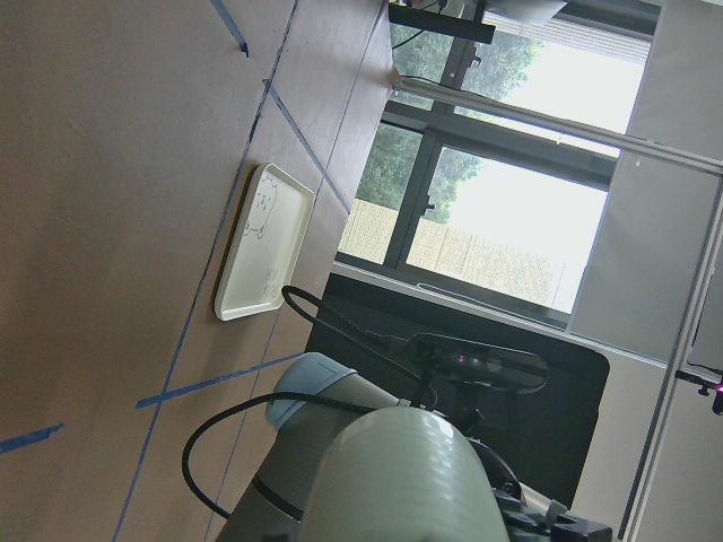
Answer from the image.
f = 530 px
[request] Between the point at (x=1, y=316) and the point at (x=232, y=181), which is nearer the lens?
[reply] The point at (x=1, y=316).
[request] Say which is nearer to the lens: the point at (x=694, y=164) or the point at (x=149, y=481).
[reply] The point at (x=149, y=481).
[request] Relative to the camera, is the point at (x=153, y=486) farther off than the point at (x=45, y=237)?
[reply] Yes.
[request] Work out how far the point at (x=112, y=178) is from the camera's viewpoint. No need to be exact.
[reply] 16 inches.
